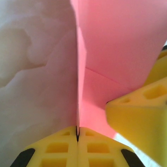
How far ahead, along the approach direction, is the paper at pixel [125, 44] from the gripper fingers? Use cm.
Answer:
3.2 centimeters
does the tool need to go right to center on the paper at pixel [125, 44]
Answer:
yes
